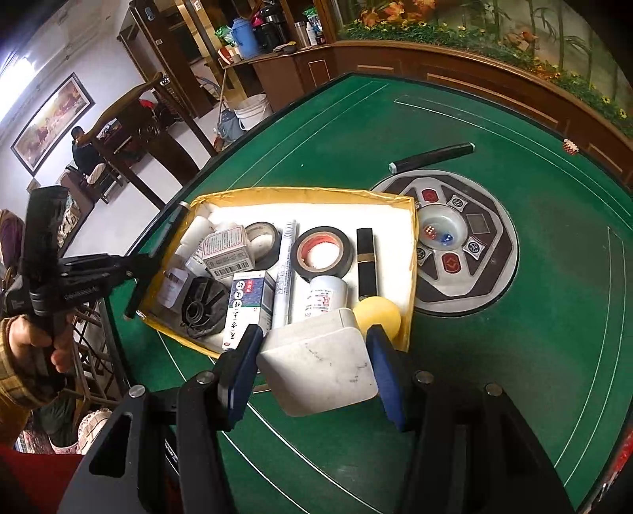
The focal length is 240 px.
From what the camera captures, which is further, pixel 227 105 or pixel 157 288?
pixel 227 105

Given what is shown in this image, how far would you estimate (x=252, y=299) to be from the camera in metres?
0.213

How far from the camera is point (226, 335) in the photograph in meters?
0.202

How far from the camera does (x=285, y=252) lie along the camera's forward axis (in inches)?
10.20

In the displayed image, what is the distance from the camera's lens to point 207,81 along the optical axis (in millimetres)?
2605

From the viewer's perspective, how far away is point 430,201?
253mm

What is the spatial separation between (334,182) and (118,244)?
2.473 m

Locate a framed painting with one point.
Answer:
(52, 122)

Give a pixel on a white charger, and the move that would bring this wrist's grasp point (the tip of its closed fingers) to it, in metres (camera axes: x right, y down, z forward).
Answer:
[316, 363], offset (-0.001, 0.005, -0.031)

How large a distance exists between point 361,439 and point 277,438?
0.073 m

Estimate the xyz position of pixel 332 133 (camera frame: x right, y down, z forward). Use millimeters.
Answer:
(29, -224, 370)

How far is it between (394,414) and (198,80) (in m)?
4.203

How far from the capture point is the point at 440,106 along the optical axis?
351 mm

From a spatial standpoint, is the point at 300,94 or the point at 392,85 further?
the point at 300,94

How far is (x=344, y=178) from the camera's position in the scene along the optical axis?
1.012 feet

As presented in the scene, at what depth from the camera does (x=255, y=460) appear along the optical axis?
0.543 feet

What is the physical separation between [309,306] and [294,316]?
3.2cm

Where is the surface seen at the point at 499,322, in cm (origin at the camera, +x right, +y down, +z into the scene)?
(16.7, 5.1, 17.1)

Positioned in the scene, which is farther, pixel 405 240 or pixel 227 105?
pixel 227 105
